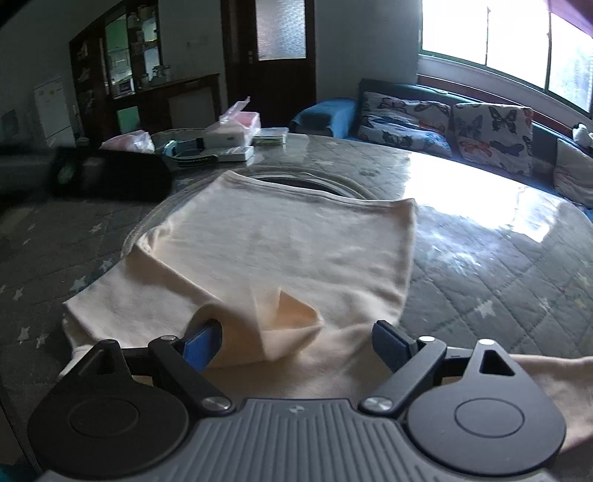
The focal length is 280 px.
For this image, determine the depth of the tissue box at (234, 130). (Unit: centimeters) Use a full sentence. From the viewpoint of this photo, the tissue box at (234, 130) is 47 centimeters away.
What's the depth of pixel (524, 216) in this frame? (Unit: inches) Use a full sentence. Looking through the camera, pixel (524, 216) is about 13 inches away.
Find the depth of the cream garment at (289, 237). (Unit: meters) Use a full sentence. The camera sees the cream garment at (289, 237) at a depth of 0.29 meters.
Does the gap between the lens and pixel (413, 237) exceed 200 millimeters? Yes
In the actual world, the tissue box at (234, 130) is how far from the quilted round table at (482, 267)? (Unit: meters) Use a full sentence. The distance from the tissue box at (234, 130) to the quilted round table at (482, 267) is 0.46 meters.
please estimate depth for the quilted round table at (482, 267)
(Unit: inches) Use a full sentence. The camera sees the quilted round table at (482, 267) at a depth of 10 inches.
